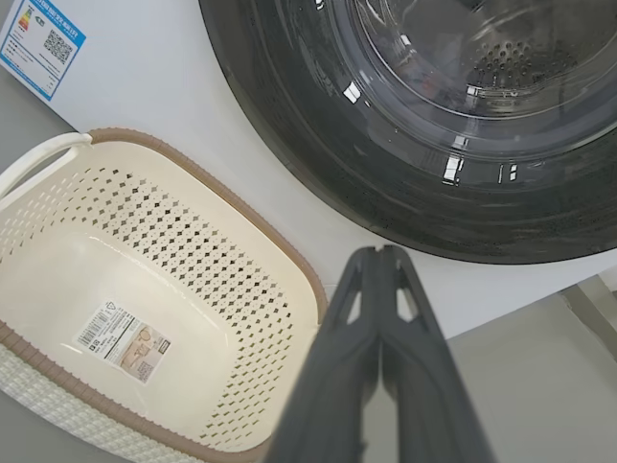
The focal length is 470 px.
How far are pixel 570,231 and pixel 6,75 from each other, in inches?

22.7

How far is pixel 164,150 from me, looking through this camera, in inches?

17.8

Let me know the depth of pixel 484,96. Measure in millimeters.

385

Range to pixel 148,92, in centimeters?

45.7

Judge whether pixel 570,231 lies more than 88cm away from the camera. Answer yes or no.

no

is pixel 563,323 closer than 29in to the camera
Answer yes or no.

no

